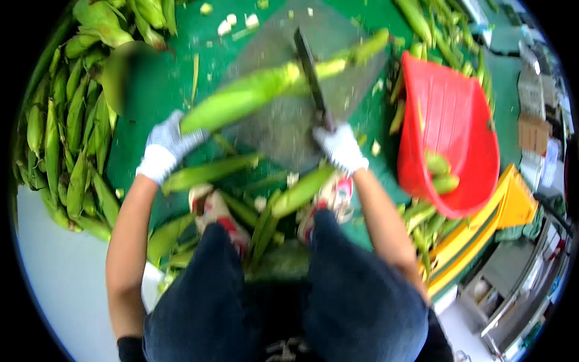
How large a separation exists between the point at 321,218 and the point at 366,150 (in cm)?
26.7

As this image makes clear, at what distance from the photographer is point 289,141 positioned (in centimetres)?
43.3

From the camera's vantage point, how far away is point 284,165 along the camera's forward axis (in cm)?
45.1

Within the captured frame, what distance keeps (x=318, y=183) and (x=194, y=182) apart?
0.312 metres

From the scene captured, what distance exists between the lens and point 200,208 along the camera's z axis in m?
0.415

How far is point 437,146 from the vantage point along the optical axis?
50.3 centimetres

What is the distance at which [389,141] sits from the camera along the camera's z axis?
506mm

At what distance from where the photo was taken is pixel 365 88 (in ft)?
1.372

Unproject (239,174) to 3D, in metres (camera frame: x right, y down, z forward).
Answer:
(-0.141, -0.016, 0.451)

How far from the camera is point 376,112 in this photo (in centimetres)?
46.5

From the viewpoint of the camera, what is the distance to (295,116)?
0.415 meters

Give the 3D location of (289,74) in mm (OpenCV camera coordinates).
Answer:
(-14, -219, 338)

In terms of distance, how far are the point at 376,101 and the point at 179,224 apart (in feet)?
2.068

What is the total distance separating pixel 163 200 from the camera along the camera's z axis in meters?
0.436

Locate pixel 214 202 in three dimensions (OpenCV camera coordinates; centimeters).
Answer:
(-20.2, 5.4, 43.3)

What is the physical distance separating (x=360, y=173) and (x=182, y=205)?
46.5cm

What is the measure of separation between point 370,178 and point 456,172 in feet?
1.959
